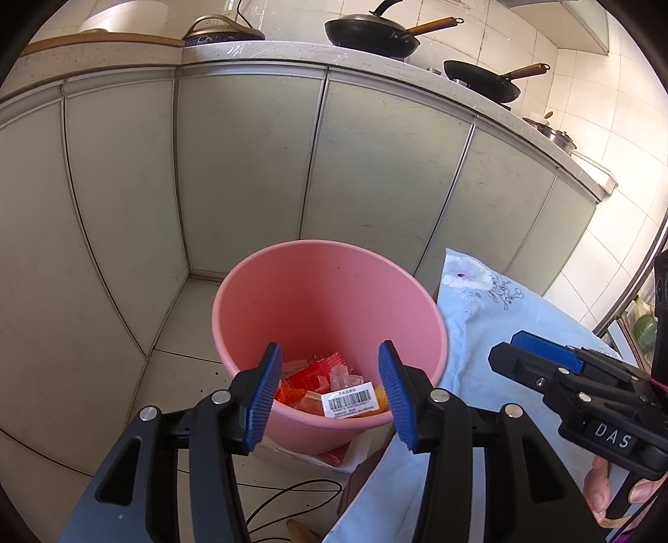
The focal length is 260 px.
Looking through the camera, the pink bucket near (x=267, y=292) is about 297mm away.
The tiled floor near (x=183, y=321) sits 711mm from the camera.
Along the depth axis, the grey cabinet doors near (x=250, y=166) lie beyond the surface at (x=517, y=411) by 534mm.
